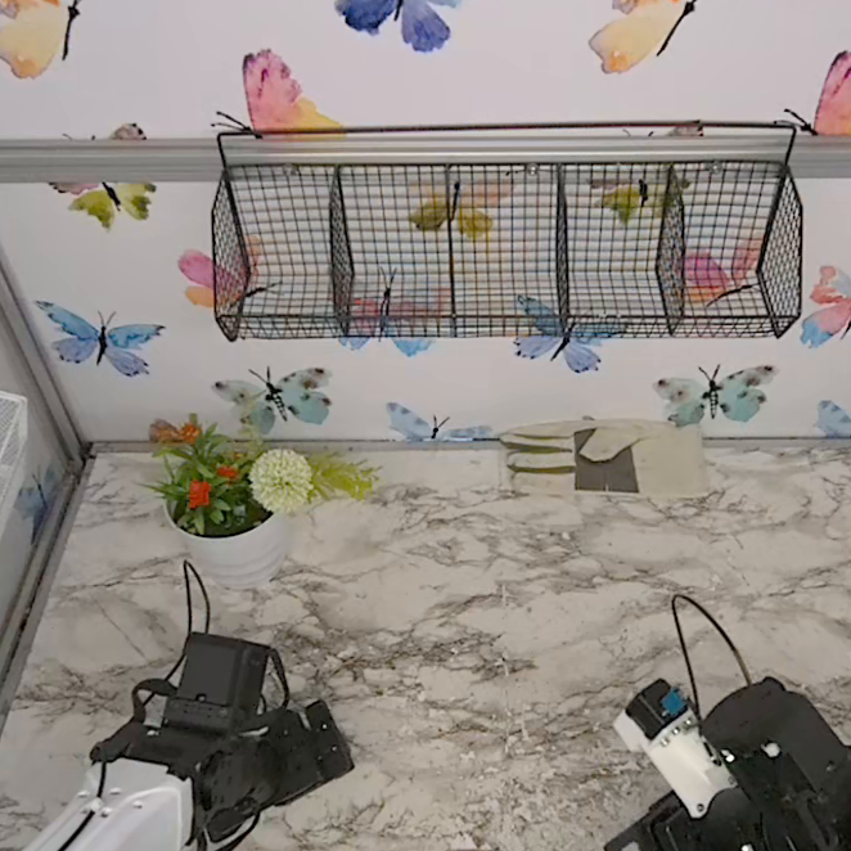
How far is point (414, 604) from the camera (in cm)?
108.1
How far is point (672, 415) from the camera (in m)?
1.257
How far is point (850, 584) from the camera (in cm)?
110.4
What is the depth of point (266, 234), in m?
0.999
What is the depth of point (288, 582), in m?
1.103
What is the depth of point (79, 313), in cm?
112.1
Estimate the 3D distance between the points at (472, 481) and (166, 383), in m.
0.396
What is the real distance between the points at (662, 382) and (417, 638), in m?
0.453
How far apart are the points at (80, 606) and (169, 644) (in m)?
0.124
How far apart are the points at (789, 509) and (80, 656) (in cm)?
83.2
